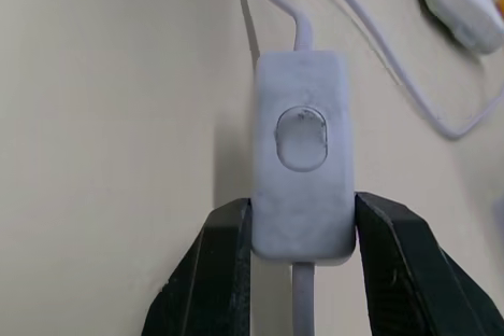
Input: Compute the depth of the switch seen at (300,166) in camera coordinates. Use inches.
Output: Looks like 3.8 in.
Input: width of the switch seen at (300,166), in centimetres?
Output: Best guess: 1.2 cm.
